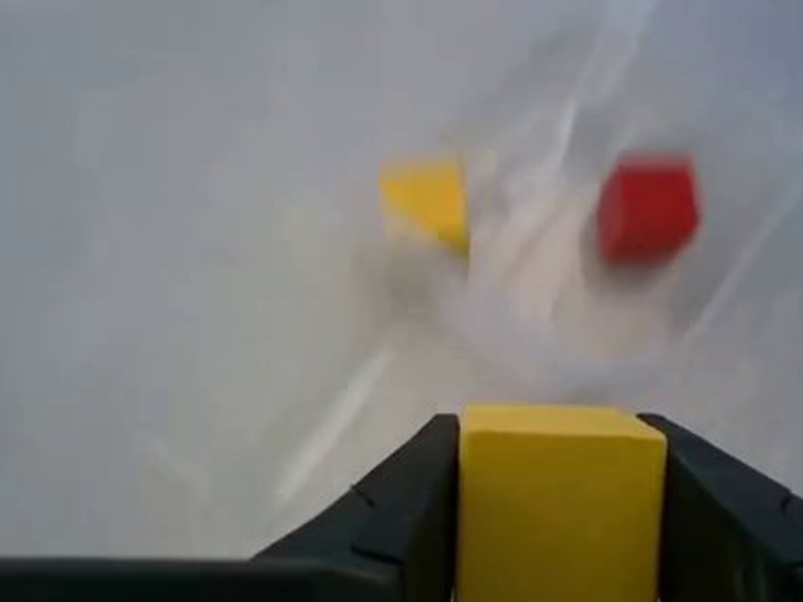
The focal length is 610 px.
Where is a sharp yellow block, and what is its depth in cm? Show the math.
Position in the image: (560, 520)
Endpoints: (459, 518), (661, 526)
Apparent span = √((661 - 459)² + (526 - 518)²) = 202 px
Real span ≈ 2.8 cm
Distance from the camera = focal length · real span / apparent span = 610 · 2.8 / 202 = 8.5 cm
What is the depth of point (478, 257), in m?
0.251
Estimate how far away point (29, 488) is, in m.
0.216
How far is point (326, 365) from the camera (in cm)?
23.5
